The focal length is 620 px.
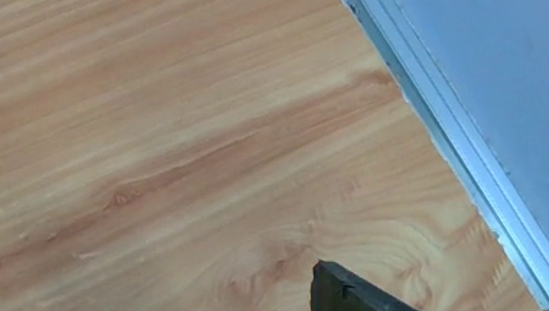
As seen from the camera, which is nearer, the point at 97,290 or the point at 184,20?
the point at 97,290

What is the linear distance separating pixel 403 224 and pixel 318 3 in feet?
0.369

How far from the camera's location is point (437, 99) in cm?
35.1

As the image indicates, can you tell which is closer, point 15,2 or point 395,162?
point 15,2

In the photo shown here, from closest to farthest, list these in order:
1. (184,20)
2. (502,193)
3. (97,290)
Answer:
1. (97,290)
2. (184,20)
3. (502,193)

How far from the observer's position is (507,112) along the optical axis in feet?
1.200

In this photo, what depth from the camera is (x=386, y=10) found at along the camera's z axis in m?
0.359

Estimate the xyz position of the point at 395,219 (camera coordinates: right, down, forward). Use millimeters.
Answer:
(51, 29, 288)

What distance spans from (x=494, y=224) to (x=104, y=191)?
0.206 m

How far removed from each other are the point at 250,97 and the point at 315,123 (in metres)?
0.032

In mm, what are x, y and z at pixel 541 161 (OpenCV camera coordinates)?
(139, 4, 364)

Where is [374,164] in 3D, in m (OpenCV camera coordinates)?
(0.043, 0.004, 0.294)

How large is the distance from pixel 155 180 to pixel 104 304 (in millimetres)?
55

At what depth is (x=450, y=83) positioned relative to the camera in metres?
0.384

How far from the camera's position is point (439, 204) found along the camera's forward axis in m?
0.300

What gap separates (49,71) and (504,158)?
0.259m

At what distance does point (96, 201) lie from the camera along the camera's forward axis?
238 millimetres

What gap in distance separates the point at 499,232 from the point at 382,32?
0.121m

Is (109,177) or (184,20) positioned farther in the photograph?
(184,20)

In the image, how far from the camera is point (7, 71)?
24.2 cm

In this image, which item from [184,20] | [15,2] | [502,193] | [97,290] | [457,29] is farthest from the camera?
[457,29]

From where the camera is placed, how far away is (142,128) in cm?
25.6

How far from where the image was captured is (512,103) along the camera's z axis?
1.188 ft
